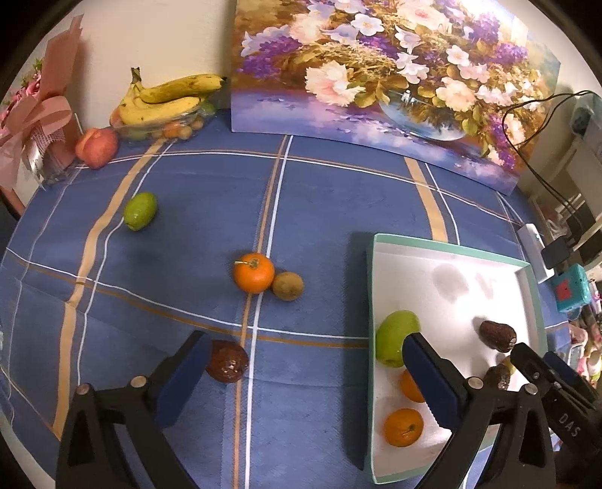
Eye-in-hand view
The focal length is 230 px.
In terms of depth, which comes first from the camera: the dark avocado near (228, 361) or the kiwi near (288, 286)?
dark avocado

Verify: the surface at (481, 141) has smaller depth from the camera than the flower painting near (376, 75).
nope

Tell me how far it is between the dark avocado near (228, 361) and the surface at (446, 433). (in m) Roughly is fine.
0.22

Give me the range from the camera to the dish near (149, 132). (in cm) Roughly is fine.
29

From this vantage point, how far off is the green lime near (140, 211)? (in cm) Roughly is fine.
21

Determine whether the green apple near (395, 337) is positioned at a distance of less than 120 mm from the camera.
nope

